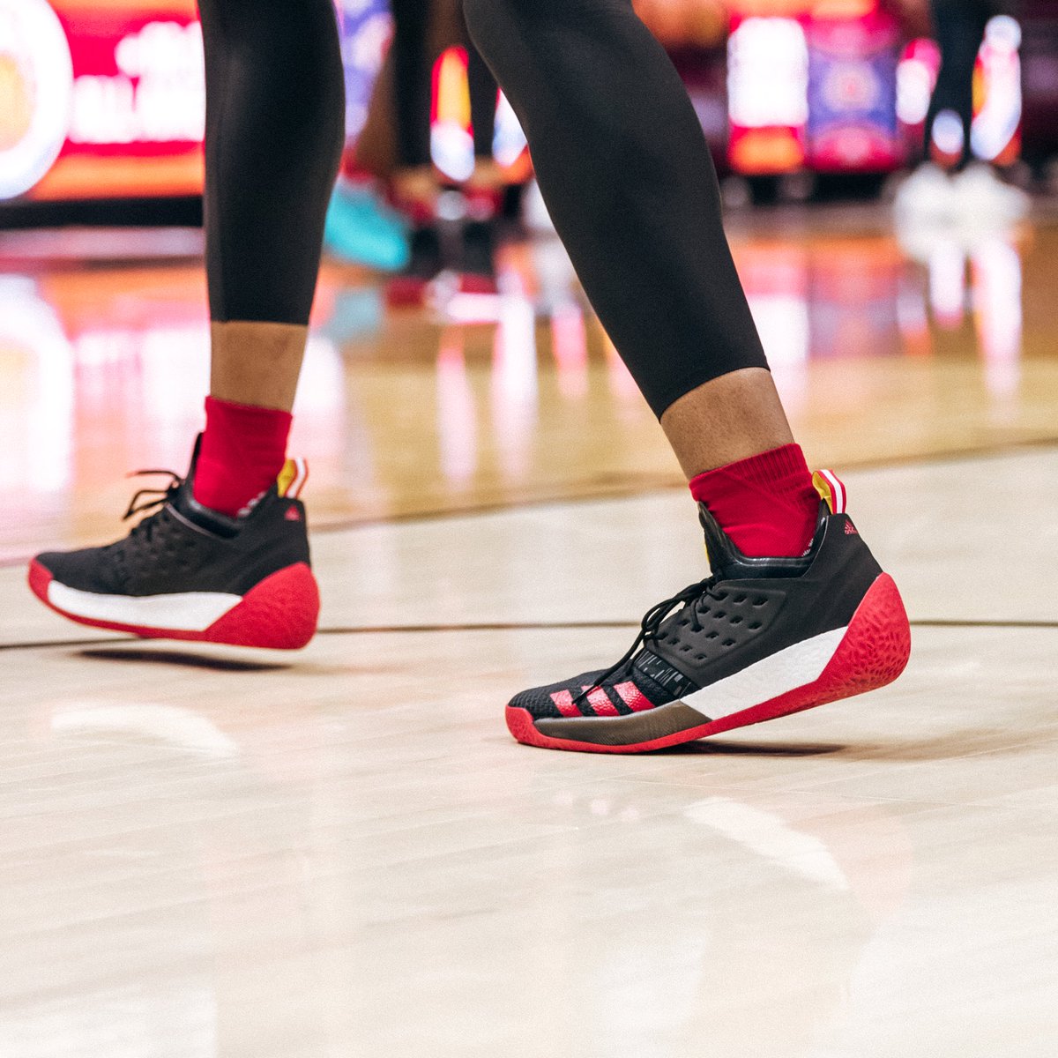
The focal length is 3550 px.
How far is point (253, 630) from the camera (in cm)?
285.5
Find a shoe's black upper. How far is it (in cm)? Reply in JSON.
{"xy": [733, 618], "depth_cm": 249.0}
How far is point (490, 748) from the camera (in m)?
2.484
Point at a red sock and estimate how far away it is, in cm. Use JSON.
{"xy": [763, 502], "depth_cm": 247.9}
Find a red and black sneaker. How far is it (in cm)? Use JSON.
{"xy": [735, 646], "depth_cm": 247.5}
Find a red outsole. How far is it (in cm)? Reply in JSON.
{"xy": [837, 681], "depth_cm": 246.4}
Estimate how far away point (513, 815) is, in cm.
227.9
